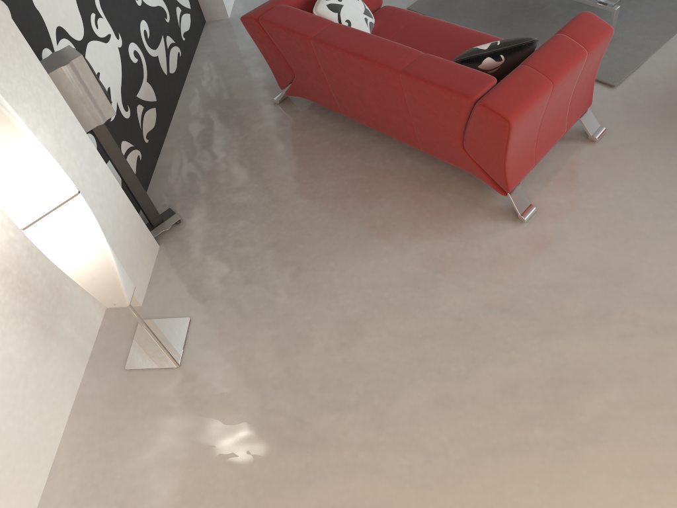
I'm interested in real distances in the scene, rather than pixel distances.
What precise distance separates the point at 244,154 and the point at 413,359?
180 cm

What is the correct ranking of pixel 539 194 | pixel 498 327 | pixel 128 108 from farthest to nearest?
pixel 128 108 > pixel 539 194 > pixel 498 327

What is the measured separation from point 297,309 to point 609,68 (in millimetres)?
2429

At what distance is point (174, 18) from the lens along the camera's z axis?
422 cm

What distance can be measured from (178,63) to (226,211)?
4.87 ft

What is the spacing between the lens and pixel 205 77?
4.31 m

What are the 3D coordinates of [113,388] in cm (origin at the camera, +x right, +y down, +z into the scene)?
(-107, 64, 278)

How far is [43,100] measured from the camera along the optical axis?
2397mm

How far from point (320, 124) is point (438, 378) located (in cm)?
190

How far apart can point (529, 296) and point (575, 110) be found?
109cm

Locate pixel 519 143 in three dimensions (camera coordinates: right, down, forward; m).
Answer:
(0.84, -0.51, 2.71)

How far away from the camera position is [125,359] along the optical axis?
9.43 feet

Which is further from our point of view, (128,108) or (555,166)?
(128,108)

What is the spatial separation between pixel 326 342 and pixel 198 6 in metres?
3.27

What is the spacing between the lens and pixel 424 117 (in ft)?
9.45

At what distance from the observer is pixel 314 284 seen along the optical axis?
9.71 ft

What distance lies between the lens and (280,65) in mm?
3516

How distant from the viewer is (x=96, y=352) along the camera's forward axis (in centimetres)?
293

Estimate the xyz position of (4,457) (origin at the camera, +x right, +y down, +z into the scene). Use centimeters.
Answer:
(-132, 80, 232)

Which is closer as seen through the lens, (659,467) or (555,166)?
(659,467)

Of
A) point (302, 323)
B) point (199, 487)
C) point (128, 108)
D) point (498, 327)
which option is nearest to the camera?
point (199, 487)

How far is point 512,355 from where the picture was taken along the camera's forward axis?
8.34 ft

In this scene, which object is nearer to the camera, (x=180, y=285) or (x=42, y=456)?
(x=42, y=456)
